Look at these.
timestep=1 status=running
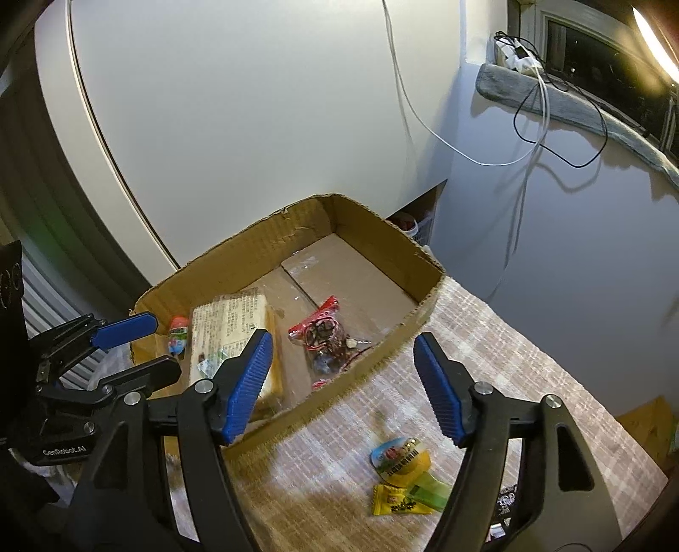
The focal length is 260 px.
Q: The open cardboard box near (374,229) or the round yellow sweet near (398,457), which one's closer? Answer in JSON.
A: {"estimate": "round yellow sweet"}
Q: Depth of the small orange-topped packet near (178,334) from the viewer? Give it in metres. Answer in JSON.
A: {"estimate_m": 0.212}
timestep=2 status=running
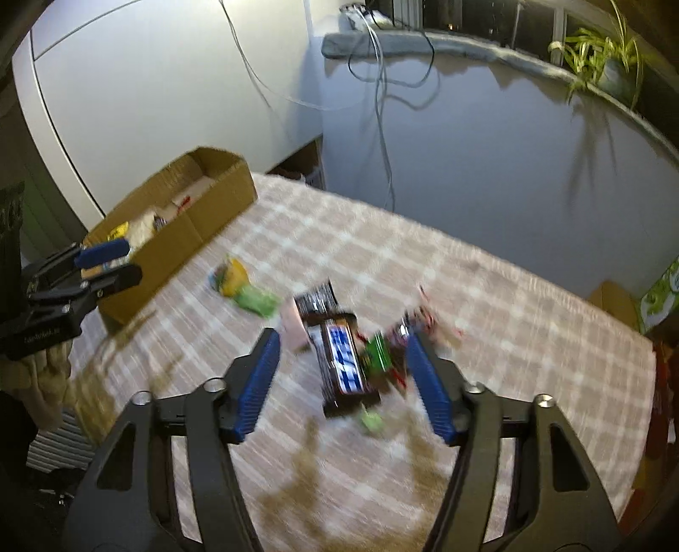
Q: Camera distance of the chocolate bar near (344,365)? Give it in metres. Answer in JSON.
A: {"estimate_m": 0.173}
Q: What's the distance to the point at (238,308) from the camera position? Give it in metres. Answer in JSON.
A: {"estimate_m": 0.231}
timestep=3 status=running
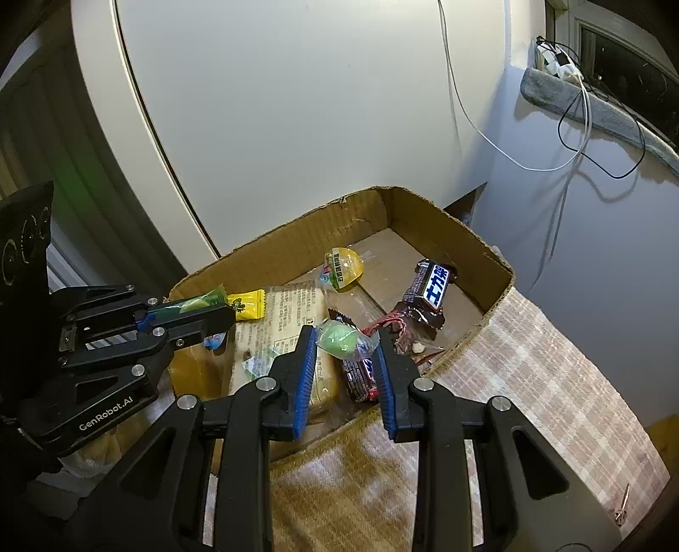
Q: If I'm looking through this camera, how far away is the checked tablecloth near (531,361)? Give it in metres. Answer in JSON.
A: {"estimate_m": 0.174}
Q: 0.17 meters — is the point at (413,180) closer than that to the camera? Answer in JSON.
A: {"estimate": false}
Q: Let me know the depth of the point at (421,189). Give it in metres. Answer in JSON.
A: {"estimate_m": 0.425}
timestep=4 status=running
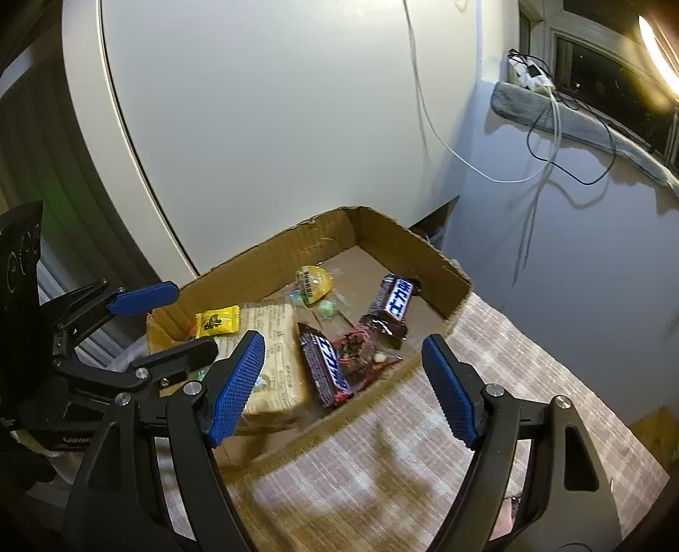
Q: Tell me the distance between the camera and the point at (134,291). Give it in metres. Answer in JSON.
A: {"estimate_m": 0.145}
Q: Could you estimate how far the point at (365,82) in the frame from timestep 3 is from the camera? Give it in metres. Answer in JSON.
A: {"estimate_m": 0.241}
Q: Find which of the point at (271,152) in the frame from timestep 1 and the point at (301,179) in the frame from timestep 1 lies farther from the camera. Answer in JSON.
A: {"estimate": "point at (301,179) in the frame from timestep 1"}
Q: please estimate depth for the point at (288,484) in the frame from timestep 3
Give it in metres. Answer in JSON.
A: {"estimate_m": 0.140}
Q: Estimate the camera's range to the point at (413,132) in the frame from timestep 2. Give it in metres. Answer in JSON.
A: {"estimate_m": 0.559}
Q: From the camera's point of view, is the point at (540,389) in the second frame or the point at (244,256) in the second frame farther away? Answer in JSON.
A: {"estimate": "point at (244,256) in the second frame"}
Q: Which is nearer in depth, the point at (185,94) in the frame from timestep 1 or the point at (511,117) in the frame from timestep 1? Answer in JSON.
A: {"estimate": "point at (185,94) in the frame from timestep 1"}
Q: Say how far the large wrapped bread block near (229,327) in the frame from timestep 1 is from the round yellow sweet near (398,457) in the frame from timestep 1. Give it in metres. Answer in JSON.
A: {"estimate_m": 0.164}
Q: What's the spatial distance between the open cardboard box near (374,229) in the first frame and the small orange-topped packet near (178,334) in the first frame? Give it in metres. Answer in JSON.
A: {"estimate_m": 0.218}
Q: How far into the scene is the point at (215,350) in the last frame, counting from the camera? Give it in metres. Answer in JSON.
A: {"estimate_m": 0.126}
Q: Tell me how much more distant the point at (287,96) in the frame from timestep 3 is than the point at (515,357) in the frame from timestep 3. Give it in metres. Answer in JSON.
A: {"estimate_m": 0.030}
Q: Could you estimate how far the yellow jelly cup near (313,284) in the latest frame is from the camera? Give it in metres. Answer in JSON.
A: {"estimate_m": 0.256}
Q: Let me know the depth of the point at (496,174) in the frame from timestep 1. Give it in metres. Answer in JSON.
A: {"estimate_m": 0.488}
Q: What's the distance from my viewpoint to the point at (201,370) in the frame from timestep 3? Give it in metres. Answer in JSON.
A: {"estimate_m": 0.188}
